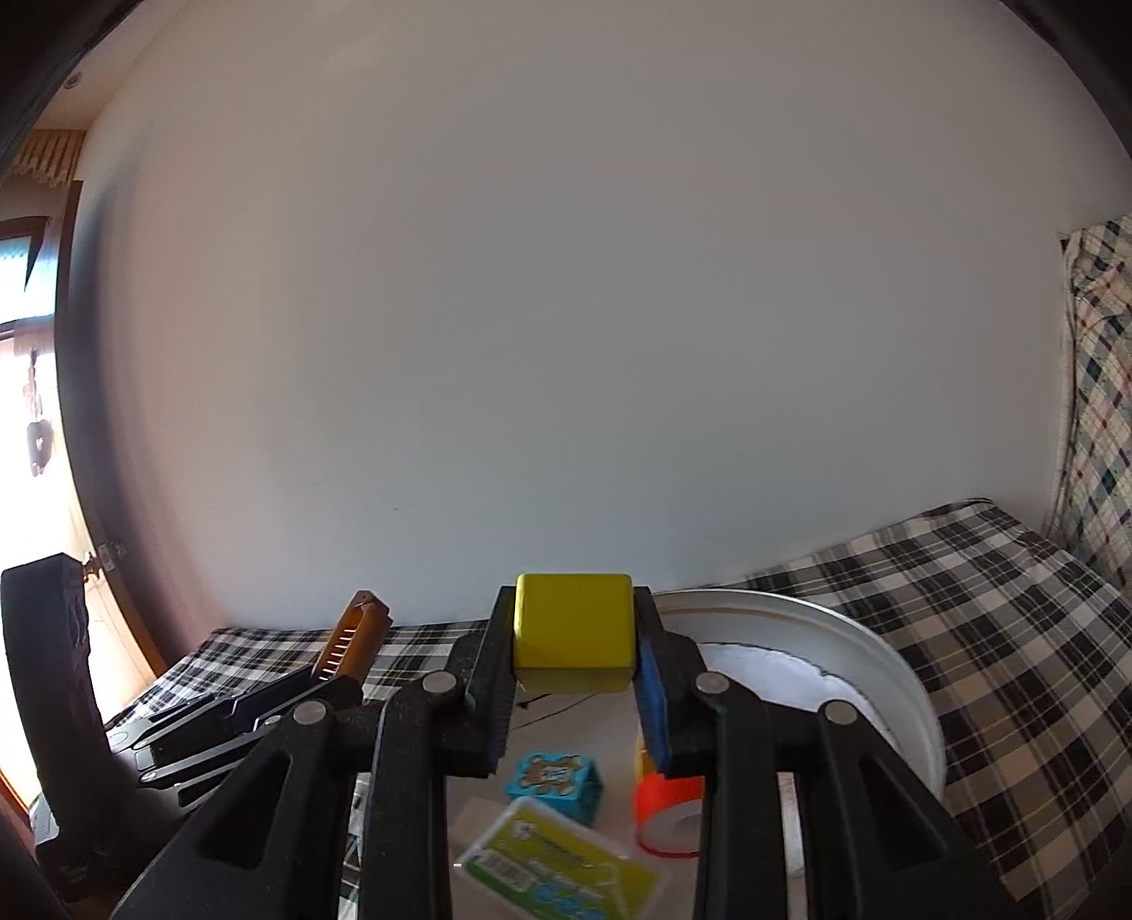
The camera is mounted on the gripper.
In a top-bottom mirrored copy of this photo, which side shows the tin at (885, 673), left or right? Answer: Right.
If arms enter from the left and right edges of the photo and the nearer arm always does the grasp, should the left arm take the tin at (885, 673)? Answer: No.
